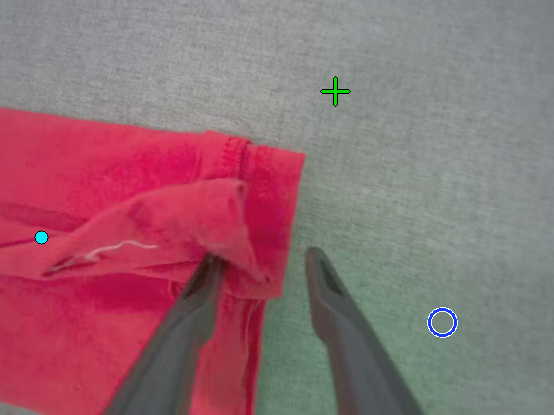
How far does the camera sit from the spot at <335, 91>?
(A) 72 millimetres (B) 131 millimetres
(B) 131 millimetres

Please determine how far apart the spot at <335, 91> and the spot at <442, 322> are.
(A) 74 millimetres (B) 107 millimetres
(B) 107 millimetres

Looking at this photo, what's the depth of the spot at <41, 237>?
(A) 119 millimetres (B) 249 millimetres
(A) 119 millimetres

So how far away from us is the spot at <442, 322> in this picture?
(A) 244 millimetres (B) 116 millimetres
(B) 116 millimetres

